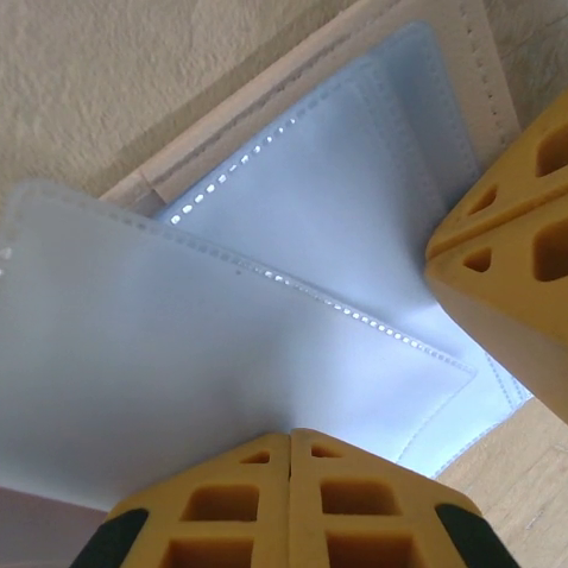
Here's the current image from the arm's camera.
Query: relative to the card holder at [301, 238], is the reddish credit card at [16, 510] left or right in the picture?
(A) left (B) right
Result: (A)
Query: Down or up in the image: which way moves the gripper toward the card holder at [301, 238]?
(A) up (B) down
Result: (A)
Query: Taking the card holder at [301, 238] as the starting point, is the reddish credit card at [16, 510] up or down in the frame?
(A) down (B) up
Result: (A)
